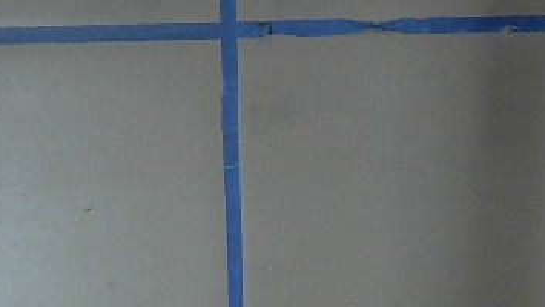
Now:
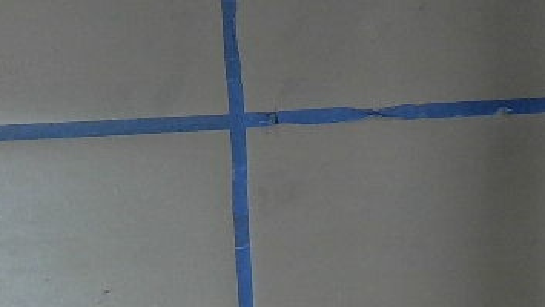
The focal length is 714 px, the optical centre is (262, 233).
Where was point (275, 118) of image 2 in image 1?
[269, 29]
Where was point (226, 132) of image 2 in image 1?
[216, 42]
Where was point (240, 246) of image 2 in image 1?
[228, 165]
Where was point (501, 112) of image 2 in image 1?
[507, 30]
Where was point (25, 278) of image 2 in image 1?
[1, 193]
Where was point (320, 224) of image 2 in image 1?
[313, 144]
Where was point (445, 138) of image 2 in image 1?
[448, 56]
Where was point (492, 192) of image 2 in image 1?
[493, 115]
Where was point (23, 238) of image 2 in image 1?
out of view
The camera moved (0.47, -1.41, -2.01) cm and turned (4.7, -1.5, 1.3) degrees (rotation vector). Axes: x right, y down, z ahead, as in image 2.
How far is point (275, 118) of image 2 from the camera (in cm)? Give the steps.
Match in image 1: (269, 29)
Lens distortion: small
Without the rotation = (269, 29) rotated by (-4.7, 1.5, -1.3) degrees = (284, 91)
Parallax in y = 91 - 118 = -27 px
Pixels from centre = 91 - 233 = -142 px
Depth = (focal length * move down - pixels from centre * move ahead) / parallax = (714 * (-1.41) - (-142) * (-2.01)) / (-27) = (-1006.74 - 285.42) / (-27) = -1292.16 / (-27) = 47.9 cm
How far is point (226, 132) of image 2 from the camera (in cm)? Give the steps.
Match in image 1: (216, 42)
Lens distortion: small
Without the rotation = (216, 42) rotated by (-4.7, 1.5, -1.3) degrees = (232, 105)
Parallax in y = 105 - 132 = -27 px
Pixels from centre = 105 - 233 = -128 px
Depth = (focal length * move down - pixels from centre * move ahead) / parallax = (714 * (-1.41) - (-128) * (-2.01)) / (-27) = (-1006.74 - 257.28) / (-27) = -1264.02 / (-27) = 46.8 cm
